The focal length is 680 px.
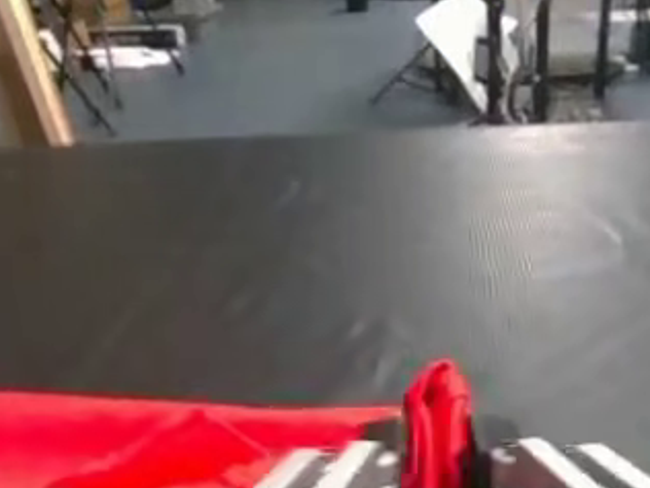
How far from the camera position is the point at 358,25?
4.963 metres

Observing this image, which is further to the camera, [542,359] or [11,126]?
[11,126]

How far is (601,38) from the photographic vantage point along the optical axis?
3063 millimetres

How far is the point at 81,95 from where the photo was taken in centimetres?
367.6

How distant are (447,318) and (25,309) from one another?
0.673 feet

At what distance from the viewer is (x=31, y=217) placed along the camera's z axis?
1.458ft

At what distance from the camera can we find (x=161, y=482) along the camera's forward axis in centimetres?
24.3

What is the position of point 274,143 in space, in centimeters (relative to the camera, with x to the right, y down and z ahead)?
(-3.6, -7.4, 51.5)

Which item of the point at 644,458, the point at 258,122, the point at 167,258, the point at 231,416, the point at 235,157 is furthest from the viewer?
the point at 258,122

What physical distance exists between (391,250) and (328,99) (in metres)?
3.172

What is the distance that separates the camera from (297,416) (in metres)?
0.256

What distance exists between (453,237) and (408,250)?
2.6cm

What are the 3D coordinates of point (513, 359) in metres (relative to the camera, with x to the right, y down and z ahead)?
(0.076, 0.046, 0.264)

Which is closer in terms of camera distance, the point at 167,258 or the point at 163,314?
the point at 163,314

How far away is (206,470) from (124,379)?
6.1 cm

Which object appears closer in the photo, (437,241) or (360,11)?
(437,241)

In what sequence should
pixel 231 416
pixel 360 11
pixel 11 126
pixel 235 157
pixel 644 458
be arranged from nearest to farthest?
pixel 644 458, pixel 231 416, pixel 235 157, pixel 11 126, pixel 360 11

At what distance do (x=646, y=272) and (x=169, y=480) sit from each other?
0.226 m

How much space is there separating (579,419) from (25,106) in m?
1.040

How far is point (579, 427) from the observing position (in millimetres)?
226

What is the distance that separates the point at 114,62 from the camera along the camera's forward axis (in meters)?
4.466

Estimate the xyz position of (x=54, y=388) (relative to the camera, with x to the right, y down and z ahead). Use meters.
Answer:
(-0.109, 0.059, 0.288)

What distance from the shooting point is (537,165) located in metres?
0.423
